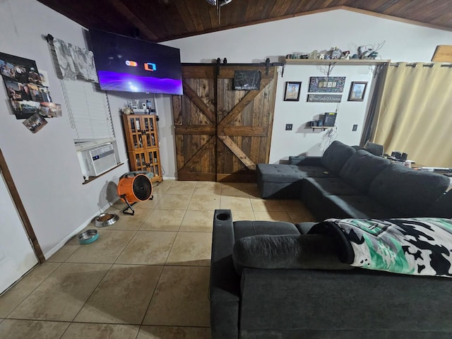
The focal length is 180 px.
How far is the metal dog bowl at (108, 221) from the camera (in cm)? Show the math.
Edge pixels: (94, 221), (119, 217)
Real size ≈ 33.0 cm
Size in pixels = √((119 - 94)² + (221 - 217)²) = 25 px
Distance = focal length × real size / size in pixels = 180 × 33.0 / 25 = 237.6 cm
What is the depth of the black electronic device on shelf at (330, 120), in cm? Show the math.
Edge pixels: (329, 112), (329, 127)
Real size ≈ 26.6 cm
Size in pixels = 127 - 112 = 15 px
Distance = focal length × real size / size in pixels = 180 × 26.6 / 15 = 319.2 cm
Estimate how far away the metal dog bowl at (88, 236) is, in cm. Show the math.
Edge pixels: (78, 239), (98, 233)
Real size ≈ 23.6 cm
Size in pixels = √((98 - 78)² + (239 - 233)²) = 21 px
Distance = focal length × real size / size in pixels = 180 × 23.6 / 21 = 202.3 cm
